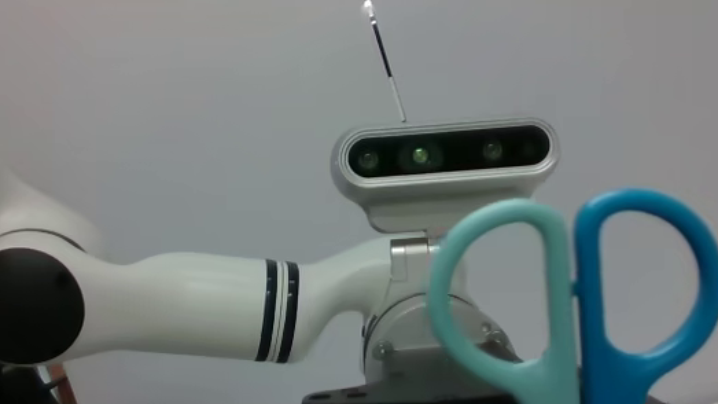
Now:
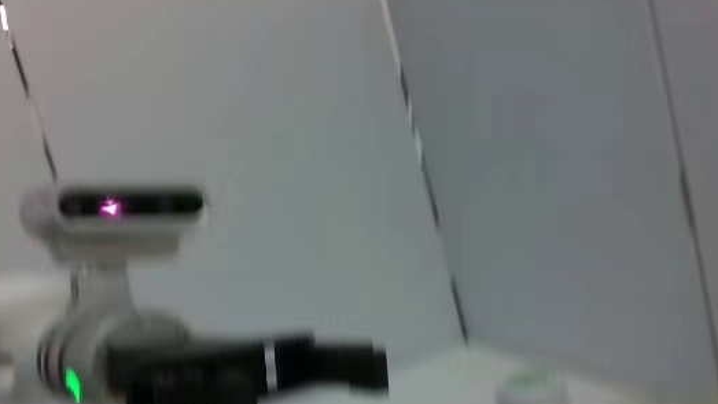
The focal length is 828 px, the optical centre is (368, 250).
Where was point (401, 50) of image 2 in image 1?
out of view
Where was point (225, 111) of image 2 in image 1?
[592, 72]
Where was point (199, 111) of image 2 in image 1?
[562, 75]
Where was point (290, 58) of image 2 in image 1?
[671, 1]
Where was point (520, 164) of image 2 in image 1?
out of view
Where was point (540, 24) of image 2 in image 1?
out of view
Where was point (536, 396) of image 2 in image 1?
out of view
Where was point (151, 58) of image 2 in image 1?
[509, 20]
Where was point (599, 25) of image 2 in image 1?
out of view
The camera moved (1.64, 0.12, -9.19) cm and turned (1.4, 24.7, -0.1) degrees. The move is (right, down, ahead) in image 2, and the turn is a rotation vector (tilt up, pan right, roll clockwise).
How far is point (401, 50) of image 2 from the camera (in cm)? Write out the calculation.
In image 1: out of view, so can't triangulate
Depth ≈ 95.1 cm
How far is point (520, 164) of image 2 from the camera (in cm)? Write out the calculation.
In image 1: out of view, so can't triangulate
Depth ≈ 81.4 cm
